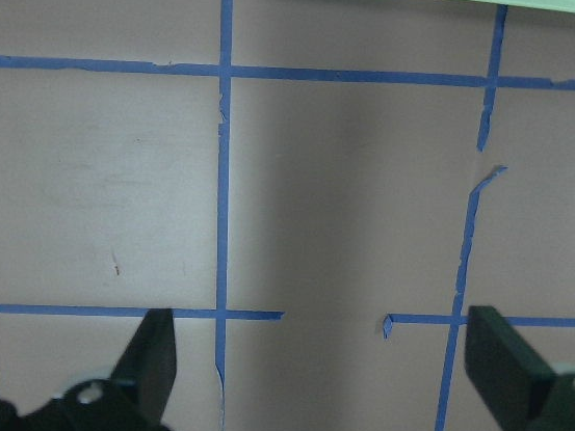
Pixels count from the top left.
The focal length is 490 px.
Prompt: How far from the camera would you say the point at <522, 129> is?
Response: About 45.0 cm

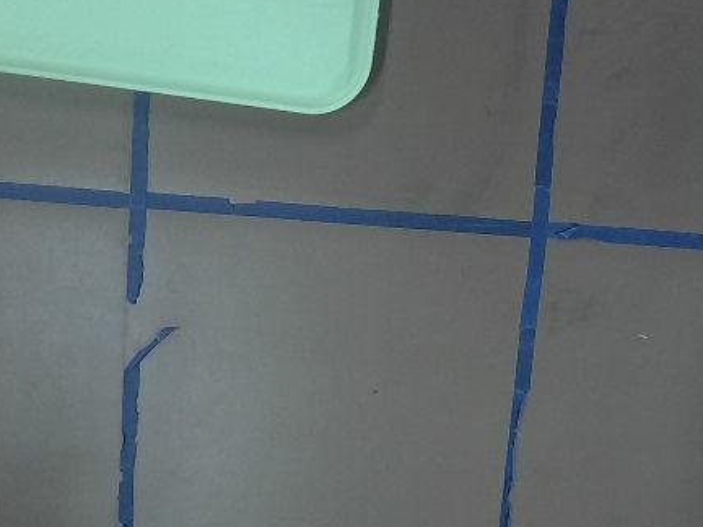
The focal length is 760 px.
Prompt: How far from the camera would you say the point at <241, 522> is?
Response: About 48.6 cm

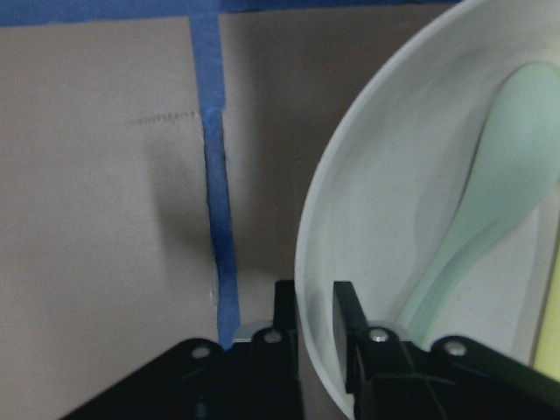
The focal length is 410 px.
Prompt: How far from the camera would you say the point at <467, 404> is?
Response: About 8.2 cm

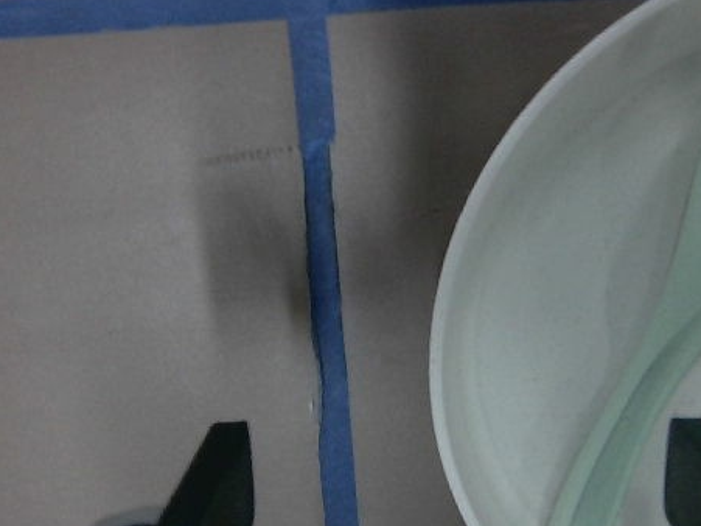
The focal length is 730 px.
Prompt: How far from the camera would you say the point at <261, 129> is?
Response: About 19.5 cm

